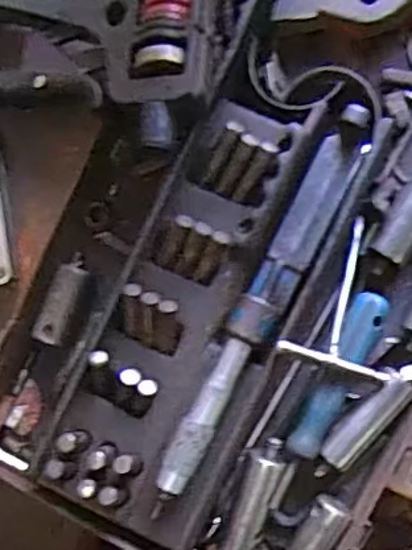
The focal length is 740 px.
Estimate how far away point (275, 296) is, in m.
0.360
